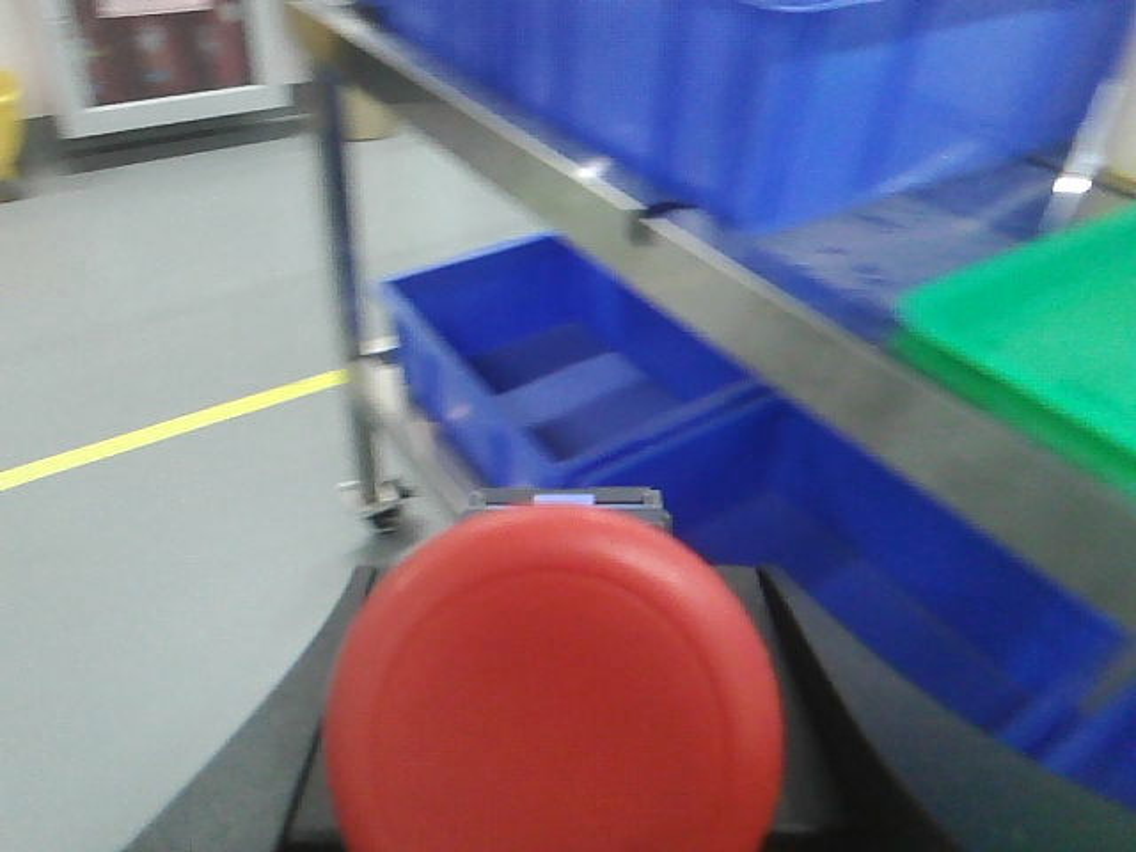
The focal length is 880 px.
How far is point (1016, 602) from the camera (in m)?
0.859
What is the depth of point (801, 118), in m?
0.566
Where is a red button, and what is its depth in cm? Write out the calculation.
Location: (554, 684)
Edges: (336, 670), (773, 670)
Apparent span = 773 − 336 = 437 px
Real span ≈ 4.0 cm
Depth = focal length × real span ÷ apparent span = 880 × 4.0 ÷ 437 = 8.1 cm
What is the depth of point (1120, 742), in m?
0.704
